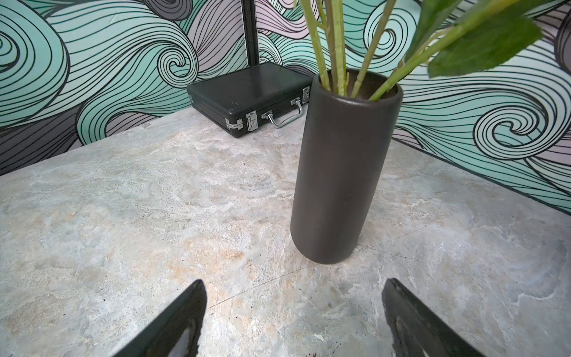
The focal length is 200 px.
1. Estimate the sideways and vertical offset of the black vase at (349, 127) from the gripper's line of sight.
44 millimetres right and 51 millimetres up
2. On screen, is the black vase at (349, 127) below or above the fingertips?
above
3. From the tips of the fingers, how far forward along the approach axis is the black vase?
around 90 millimetres
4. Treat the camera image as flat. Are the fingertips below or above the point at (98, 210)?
below
